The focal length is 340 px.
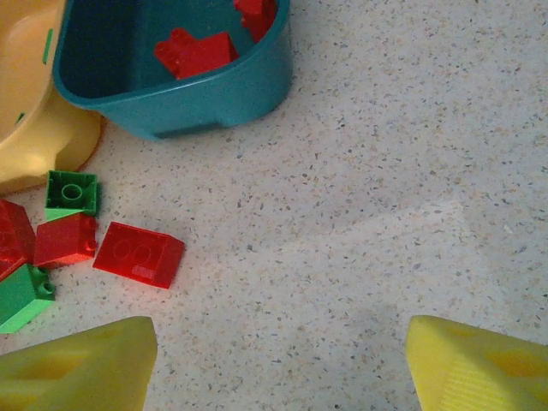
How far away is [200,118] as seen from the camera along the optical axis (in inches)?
8.84

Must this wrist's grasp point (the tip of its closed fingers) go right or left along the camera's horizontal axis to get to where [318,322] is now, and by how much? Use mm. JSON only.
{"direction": "right", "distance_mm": 23}

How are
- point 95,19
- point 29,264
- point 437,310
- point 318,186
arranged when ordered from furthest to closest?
point 95,19
point 29,264
point 318,186
point 437,310

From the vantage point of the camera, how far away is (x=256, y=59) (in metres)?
0.18

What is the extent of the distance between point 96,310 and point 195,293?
75 millimetres

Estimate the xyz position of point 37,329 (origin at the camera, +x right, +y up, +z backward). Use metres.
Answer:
(-0.168, -0.085, -0.235)

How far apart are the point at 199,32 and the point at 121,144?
11.9 centimetres

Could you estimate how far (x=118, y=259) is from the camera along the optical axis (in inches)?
8.27

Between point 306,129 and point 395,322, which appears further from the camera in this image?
point 306,129

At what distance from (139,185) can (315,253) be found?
0.474ft

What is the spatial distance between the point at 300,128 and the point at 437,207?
10.3 centimetres

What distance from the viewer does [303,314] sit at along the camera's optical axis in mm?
191

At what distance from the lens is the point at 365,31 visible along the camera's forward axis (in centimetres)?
24.9

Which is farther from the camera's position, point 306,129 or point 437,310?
point 306,129

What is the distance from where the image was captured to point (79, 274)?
0.24 metres

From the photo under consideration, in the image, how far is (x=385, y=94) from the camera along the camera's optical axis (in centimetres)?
22.6

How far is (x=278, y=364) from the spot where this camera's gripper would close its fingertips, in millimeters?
106

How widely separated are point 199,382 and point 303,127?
0.574 ft

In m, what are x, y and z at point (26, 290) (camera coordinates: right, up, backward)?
(-0.172, -0.056, -0.229)

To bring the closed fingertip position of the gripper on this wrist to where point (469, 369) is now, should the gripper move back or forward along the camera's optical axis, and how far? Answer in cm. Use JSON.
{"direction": "back", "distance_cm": 2.8}

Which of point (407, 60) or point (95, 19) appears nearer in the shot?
point (407, 60)

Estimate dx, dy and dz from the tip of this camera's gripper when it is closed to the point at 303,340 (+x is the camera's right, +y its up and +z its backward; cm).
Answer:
(1.4, -3.9, -9.4)

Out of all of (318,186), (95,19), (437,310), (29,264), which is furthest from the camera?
(95,19)

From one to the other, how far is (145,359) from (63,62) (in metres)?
0.22

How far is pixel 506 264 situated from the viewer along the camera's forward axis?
17.3 cm

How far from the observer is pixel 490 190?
0.616ft

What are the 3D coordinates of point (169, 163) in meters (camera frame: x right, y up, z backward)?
(-0.080, 0.034, -0.254)
